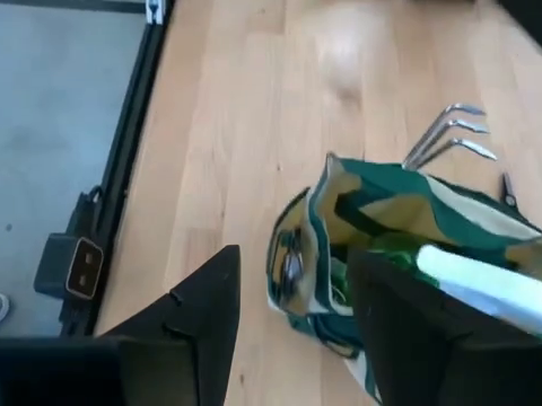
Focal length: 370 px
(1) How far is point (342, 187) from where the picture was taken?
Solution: Approximately 23.0 centimeters
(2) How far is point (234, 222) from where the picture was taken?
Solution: Approximately 35.1 centimeters
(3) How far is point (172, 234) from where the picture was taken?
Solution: Approximately 34.3 centimeters
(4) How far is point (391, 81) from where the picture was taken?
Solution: Approximately 43.1 centimeters
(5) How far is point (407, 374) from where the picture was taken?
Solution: Approximately 7.3 centimeters
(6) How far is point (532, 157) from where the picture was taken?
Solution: Approximately 40.0 centimeters
